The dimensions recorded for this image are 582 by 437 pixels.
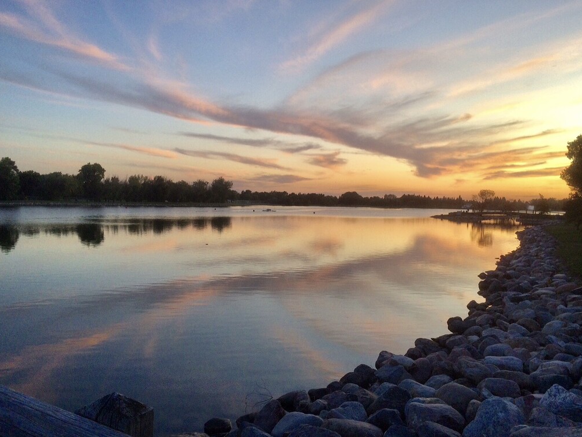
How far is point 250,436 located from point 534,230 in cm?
4473

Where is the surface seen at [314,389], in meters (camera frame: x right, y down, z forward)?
(0.36, 2.56, 6.38)

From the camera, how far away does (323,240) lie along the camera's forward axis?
33558mm

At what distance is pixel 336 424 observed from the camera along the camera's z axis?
4.70 metres

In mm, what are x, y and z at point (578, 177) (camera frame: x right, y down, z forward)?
(15777, -2227, 23401)

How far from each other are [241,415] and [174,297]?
7450 millimetres

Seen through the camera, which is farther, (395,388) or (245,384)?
(245,384)

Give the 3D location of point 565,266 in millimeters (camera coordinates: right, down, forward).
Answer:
(10432, 1816, 16188)

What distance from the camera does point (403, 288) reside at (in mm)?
15220

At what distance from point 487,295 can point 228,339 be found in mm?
9141

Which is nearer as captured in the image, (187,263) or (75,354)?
(75,354)

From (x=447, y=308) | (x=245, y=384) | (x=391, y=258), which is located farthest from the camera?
(x=391, y=258)

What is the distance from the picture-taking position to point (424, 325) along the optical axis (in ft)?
35.3

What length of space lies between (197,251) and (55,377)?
57.4ft

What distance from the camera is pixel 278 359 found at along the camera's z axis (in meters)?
8.09

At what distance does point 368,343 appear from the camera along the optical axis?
920cm

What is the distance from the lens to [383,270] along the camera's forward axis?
63.0 ft

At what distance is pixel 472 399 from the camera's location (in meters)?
5.20

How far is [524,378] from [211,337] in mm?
5966

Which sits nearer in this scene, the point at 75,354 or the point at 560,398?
the point at 560,398

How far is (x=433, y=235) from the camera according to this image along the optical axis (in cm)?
4264

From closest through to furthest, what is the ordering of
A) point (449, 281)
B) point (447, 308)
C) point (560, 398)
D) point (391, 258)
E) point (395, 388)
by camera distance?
point (560, 398)
point (395, 388)
point (447, 308)
point (449, 281)
point (391, 258)

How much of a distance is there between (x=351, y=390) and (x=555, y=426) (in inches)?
105
